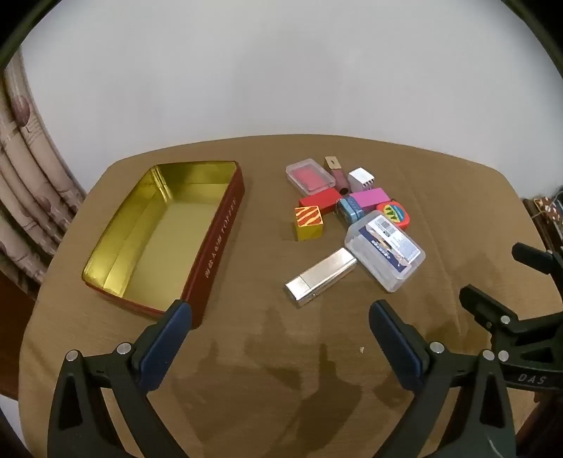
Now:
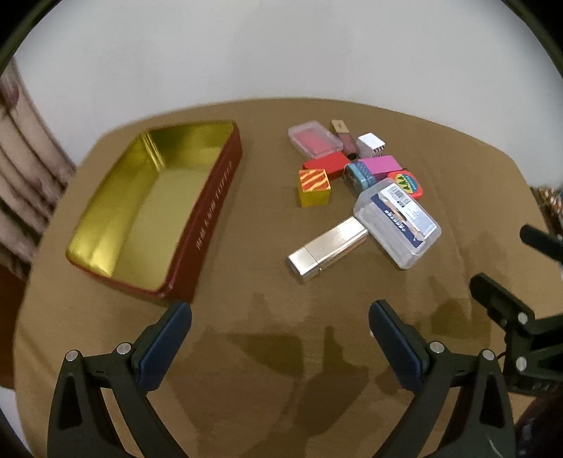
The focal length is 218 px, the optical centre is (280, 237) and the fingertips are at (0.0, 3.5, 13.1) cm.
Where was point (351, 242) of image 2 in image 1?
[342, 270]
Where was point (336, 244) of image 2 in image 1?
[328, 272]
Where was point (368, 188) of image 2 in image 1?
[357, 221]
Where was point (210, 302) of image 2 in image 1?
[216, 326]
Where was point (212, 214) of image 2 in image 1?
[218, 246]
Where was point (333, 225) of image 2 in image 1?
[325, 256]
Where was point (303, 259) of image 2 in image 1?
[298, 286]
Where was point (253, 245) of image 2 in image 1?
[255, 275]
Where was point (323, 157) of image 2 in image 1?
[317, 193]
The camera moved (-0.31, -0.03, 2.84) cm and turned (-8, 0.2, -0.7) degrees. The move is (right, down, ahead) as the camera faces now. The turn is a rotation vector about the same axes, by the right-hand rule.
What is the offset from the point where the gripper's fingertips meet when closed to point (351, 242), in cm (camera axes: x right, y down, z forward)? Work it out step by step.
Same point in image 1: (342, 270)
Lens distortion: small
Corrected for the turn = (342, 270) rotated by (8, -0.2, 0.7) degrees = (340, 240)
Shift in x = 340 - 351 = -11 px
Pixels from centre = 340 - 280 = 60 px
Depth = (focal length × move right - pixels from centre × move ahead) / shift = (218 × (-0.31) - 60 × 2.84) / (-11) = (-67.58 - 170.4) / (-11) = -237.98 / (-11) = 21.6 cm
Right of the camera ≈ 7.4 cm
Down from the camera ≈ 0.5 cm
Offset = (right, down, depth) - fingertips = (7.4, 0.5, 21.6) - (0.0, 3.5, 13.1) = (7.4, -3.0, 8.5) cm
Would the fingertips close on that exact spot? no
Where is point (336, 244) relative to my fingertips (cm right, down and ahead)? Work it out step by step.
Same point in image 1: (328, 272)
Lens distortion: small
Corrected for the turn = (328, 272) rotated by (8, -0.2, 0.7) degrees = (326, 242)
Shift in x = 326 - 336 = -10 px
Pixels from centre = 326 - 280 = 46 px
Depth = (focal length × move right - pixels from centre × move ahead) / shift = (218 × (-0.31) - 46 × 2.84) / (-10) = (-67.58 - 130.64) / (-10) = -198.22 / (-10) = 19.8 cm
Right of the camera ≈ 5.3 cm
Down from the camera ≈ 0.7 cm
Offset = (right, down, depth) - fingertips = (5.3, 0.7, 19.8) - (0.0, 3.5, 13.1) = (5.3, -2.8, 6.7) cm
Would the fingertips close on that exact spot? no
